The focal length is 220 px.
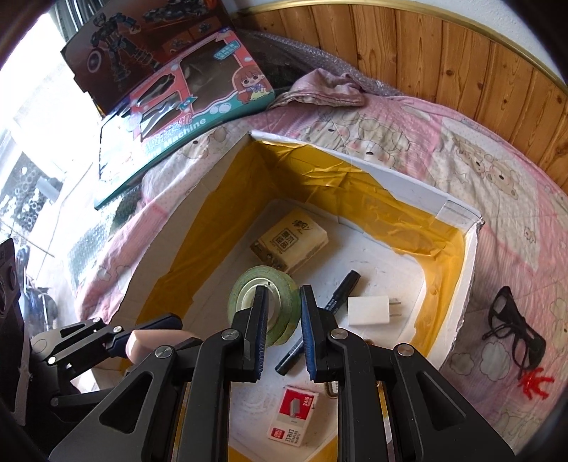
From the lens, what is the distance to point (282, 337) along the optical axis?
0.114m

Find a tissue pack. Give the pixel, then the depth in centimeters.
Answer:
(289, 242), 24.2 centimeters

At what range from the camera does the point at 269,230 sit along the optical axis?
25.8 cm

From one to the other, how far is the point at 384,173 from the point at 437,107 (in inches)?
13.66

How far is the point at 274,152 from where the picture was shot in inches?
8.15

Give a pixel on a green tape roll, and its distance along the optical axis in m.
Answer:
[248,288], 0.126 m

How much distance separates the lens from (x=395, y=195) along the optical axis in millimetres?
160

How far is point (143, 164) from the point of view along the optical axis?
366 millimetres

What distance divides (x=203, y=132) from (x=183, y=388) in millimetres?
403

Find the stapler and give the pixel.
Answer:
(157, 343)

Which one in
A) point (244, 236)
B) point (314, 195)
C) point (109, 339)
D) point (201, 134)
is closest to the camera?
point (109, 339)

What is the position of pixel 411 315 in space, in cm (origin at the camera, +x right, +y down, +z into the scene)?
(13.9, 8.5, 19.2)

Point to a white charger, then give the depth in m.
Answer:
(369, 311), 0.194 m

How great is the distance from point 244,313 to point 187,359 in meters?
0.035

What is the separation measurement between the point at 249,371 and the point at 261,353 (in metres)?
0.012

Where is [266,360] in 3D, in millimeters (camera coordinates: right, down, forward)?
(-16, 138, 214)

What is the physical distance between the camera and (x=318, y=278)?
0.242 meters

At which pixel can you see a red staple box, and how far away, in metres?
(293, 415), 0.166 metres

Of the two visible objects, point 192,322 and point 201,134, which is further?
point 201,134

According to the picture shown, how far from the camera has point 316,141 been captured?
0.341 m

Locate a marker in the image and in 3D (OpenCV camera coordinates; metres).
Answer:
(337, 291), at (0.059, 0.059, 0.220)

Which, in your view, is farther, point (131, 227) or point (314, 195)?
point (131, 227)

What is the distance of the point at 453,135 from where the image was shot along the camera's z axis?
279 millimetres
